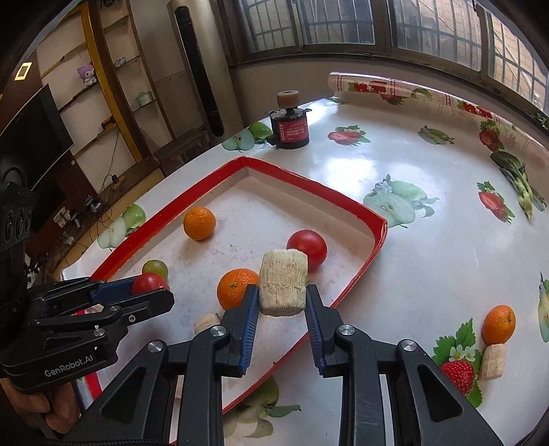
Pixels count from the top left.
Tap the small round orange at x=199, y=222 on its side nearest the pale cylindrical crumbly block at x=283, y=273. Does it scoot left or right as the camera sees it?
left
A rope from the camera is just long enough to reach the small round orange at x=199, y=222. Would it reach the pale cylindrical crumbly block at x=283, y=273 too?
yes
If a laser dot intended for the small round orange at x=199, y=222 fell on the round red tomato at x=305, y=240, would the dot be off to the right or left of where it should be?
right
